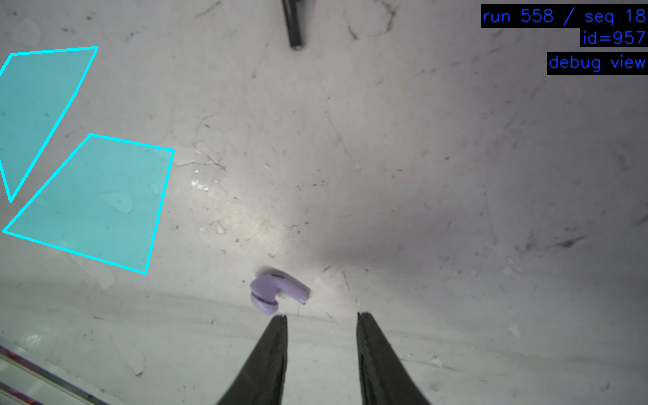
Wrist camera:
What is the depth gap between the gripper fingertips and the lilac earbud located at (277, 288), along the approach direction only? 32 mm.
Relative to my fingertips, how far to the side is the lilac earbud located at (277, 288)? Left: 23 mm.
